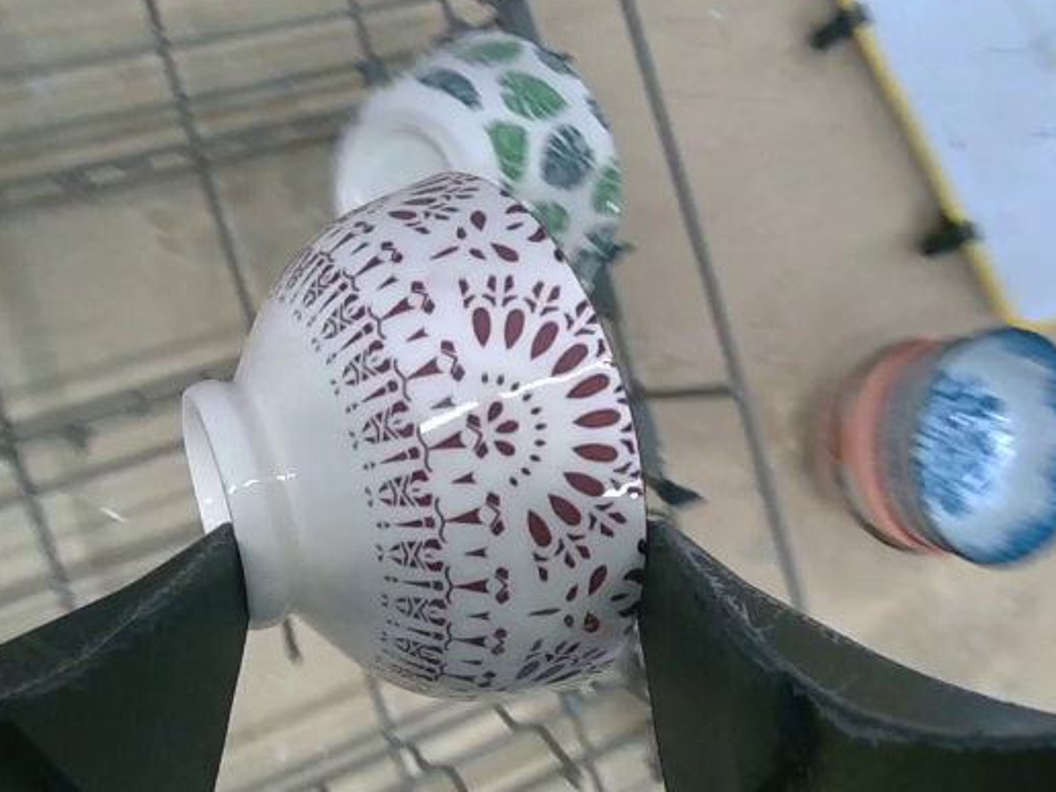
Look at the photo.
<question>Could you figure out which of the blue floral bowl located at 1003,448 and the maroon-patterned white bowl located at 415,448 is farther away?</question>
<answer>The blue floral bowl.</answer>
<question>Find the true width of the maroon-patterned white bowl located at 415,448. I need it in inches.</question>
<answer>2.7 inches.</answer>
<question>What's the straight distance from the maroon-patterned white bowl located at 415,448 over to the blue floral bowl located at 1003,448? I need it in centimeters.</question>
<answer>42.8 centimeters.</answer>
